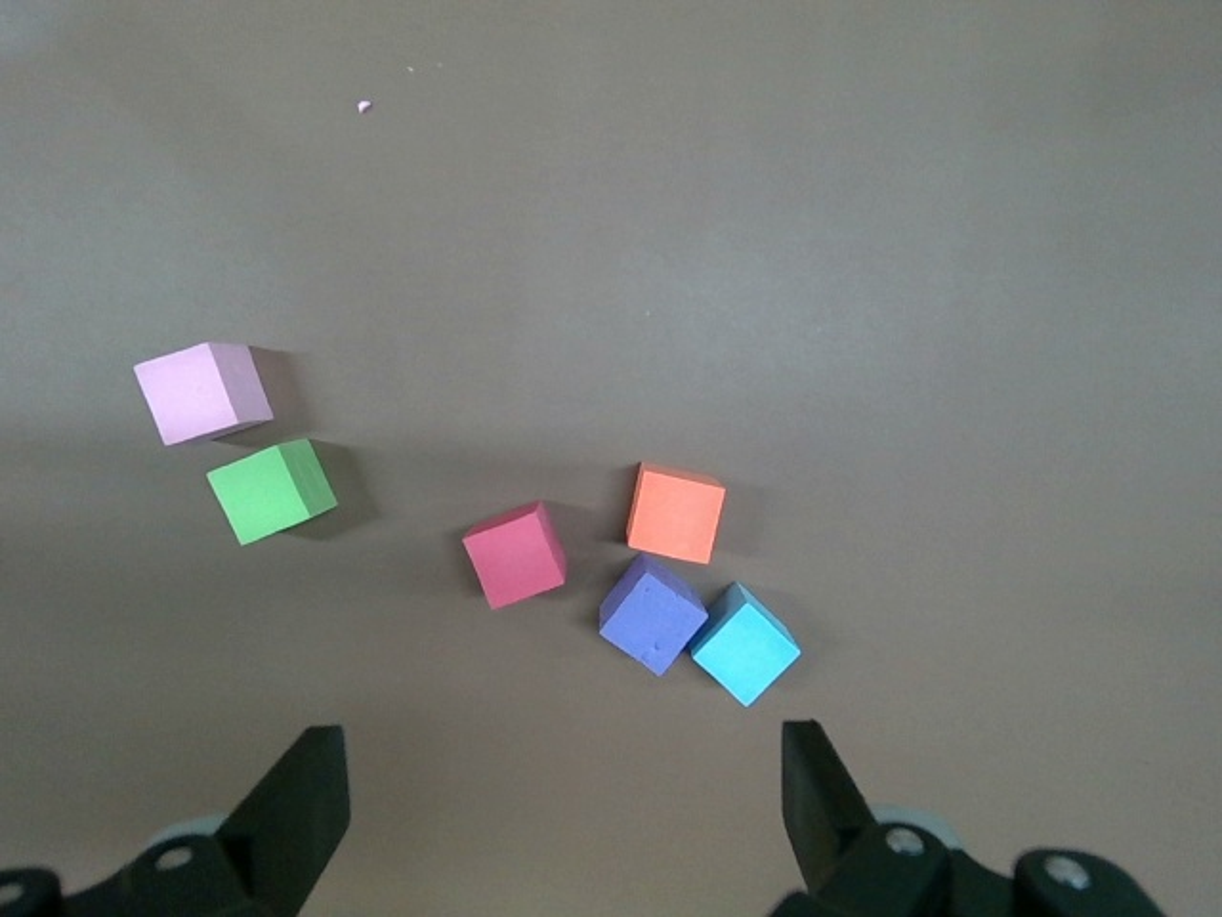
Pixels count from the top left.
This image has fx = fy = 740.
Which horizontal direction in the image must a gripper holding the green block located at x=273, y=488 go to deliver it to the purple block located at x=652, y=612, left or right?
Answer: right
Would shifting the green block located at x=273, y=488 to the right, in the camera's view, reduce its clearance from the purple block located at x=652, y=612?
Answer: yes
